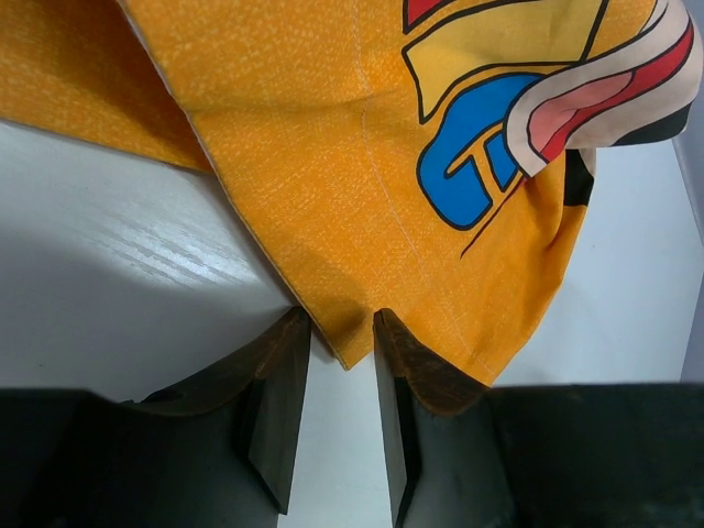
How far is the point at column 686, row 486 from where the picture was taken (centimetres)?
3.0cm.
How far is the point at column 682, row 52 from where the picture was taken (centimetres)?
15.6cm.
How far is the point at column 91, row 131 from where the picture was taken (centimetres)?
9.9cm.
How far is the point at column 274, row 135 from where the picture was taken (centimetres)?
11.4cm.
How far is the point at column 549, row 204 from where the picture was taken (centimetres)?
24.0cm.
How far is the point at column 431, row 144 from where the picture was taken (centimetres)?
15.8cm.
